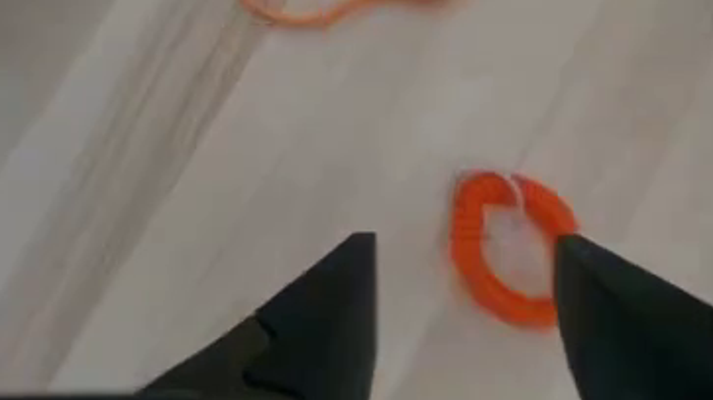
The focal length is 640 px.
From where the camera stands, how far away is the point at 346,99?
211 millimetres

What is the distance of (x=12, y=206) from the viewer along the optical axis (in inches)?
8.03

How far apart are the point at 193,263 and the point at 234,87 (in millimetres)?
58

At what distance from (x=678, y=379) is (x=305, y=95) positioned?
6.35 inches

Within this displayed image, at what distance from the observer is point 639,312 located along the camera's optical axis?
2.97 inches

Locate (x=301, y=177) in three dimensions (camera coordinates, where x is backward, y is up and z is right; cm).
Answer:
(-20.9, 0.8, -1.7)

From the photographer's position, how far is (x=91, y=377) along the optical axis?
204mm

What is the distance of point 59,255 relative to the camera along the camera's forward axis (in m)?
0.204

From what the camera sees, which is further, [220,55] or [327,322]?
[220,55]

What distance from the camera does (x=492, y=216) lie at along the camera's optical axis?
21.3cm

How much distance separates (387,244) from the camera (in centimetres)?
21.1

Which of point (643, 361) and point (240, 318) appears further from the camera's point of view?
point (240, 318)

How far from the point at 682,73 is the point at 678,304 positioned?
173mm

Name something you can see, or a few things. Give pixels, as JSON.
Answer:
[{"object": "red-orange coiled band", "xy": [505, 253]}]

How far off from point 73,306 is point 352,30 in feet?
0.403

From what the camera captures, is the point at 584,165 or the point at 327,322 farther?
the point at 584,165

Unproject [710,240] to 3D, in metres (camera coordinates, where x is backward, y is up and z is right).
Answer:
(-0.218, -0.015, 0.127)

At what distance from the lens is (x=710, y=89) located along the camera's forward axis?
22.0 cm
